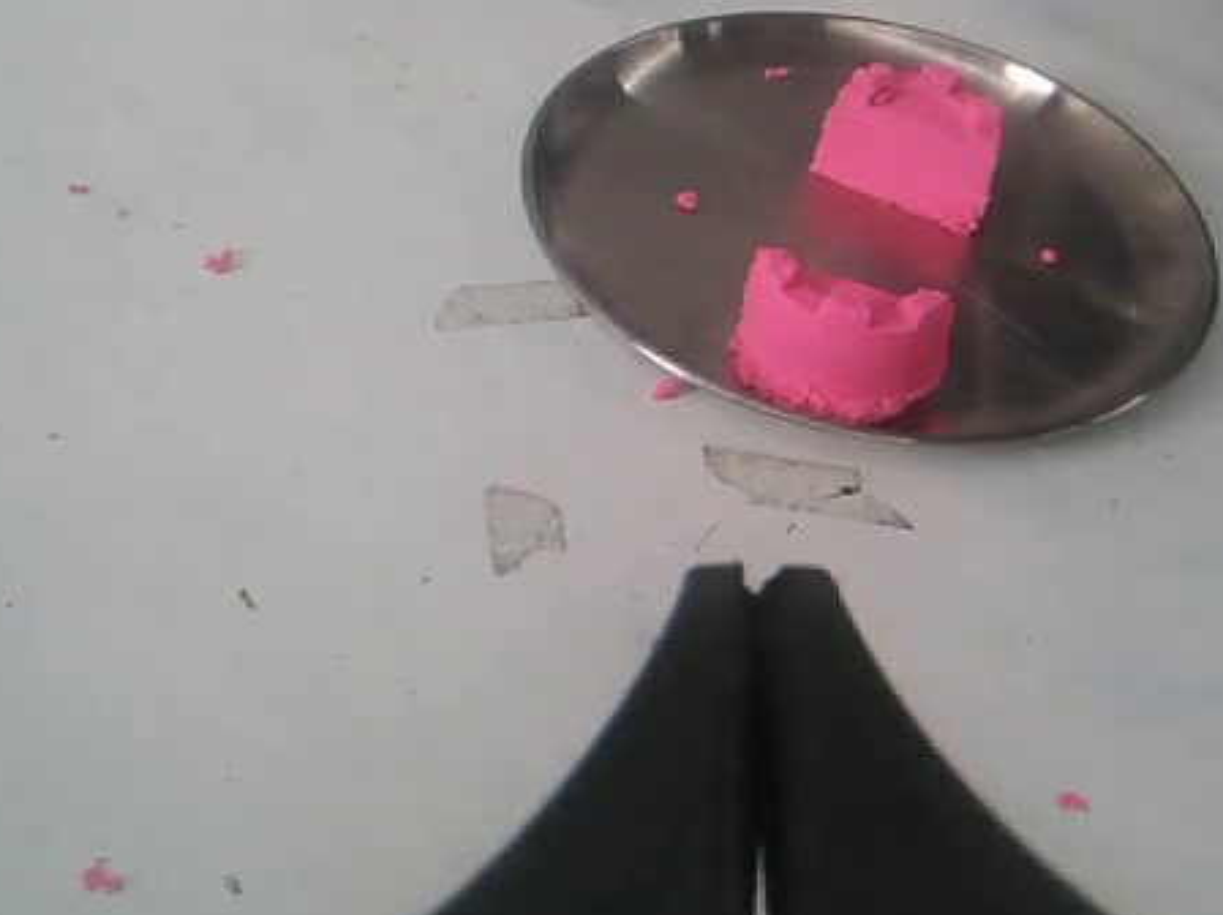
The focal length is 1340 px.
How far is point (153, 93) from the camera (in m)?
0.503
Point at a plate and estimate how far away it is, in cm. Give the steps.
Location: (1079, 284)
Endpoints: (523, 170), (1217, 286)
Size in pixels = √((1217 − 523)² + (286 − 170)²) = 704 px
Physical size ≈ 25.5 cm
Depth = focal length × physical size / size in pixels = 1340 × 25.5 / 704 = 48.5 cm
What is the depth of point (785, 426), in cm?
42.5
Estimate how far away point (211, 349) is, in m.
0.409
